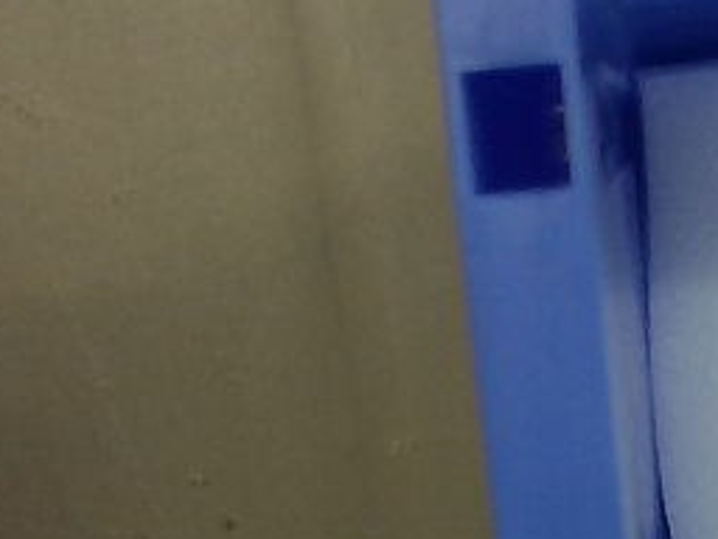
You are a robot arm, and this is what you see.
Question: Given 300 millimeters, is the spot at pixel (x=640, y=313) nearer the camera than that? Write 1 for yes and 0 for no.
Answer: 1

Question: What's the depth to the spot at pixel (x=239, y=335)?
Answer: Approximately 258 millimeters

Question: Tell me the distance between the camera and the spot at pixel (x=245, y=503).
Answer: Approximately 262 millimeters

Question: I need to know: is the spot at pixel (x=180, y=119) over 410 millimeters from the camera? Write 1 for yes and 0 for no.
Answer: 0

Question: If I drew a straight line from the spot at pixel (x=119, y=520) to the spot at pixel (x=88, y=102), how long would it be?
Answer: Approximately 82 millimeters

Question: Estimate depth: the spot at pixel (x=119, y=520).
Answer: Approximately 268 millimeters

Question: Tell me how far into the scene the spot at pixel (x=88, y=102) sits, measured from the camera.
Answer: Approximately 260 millimeters

